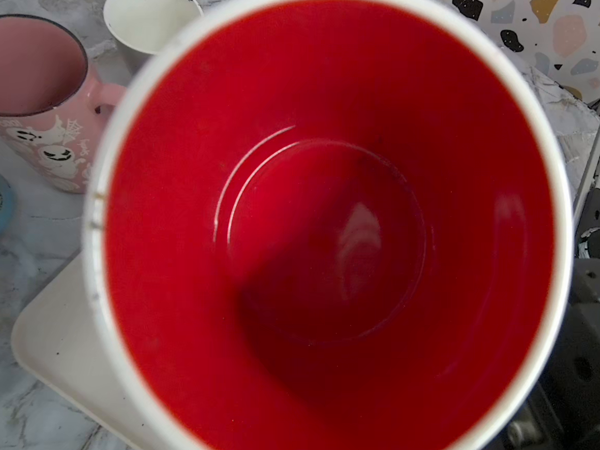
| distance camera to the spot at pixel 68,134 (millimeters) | 307 |
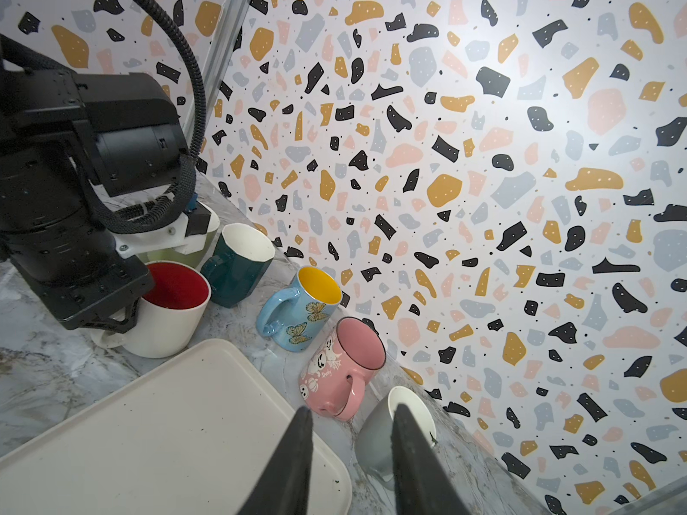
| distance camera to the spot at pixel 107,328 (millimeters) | 294 |
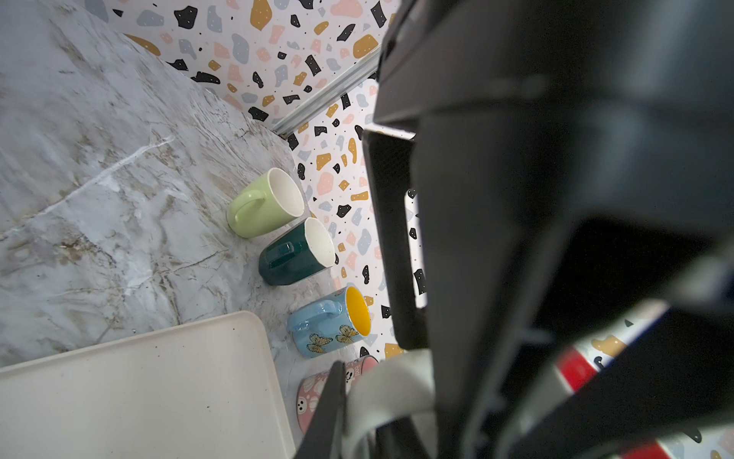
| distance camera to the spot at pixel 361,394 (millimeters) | 68 |
